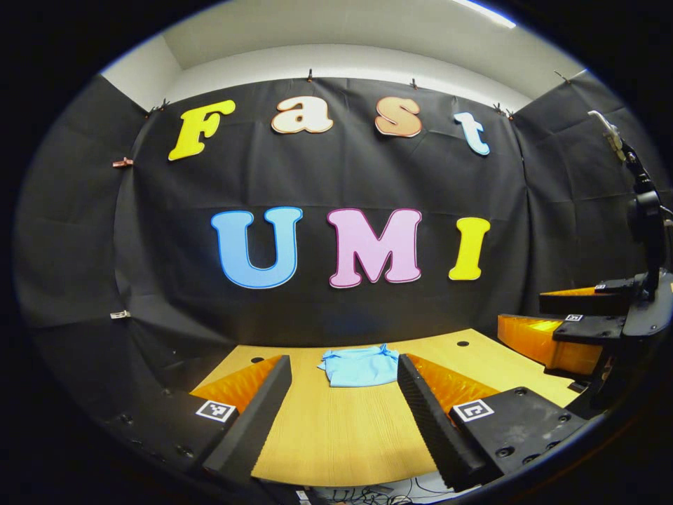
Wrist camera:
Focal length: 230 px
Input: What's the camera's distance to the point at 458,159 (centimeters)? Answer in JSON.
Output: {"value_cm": 79.7}
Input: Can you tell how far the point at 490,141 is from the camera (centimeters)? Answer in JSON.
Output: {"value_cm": 80.9}
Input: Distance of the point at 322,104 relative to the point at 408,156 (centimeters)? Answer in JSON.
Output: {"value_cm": 44.6}
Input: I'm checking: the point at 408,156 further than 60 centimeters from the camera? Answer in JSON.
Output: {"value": true}
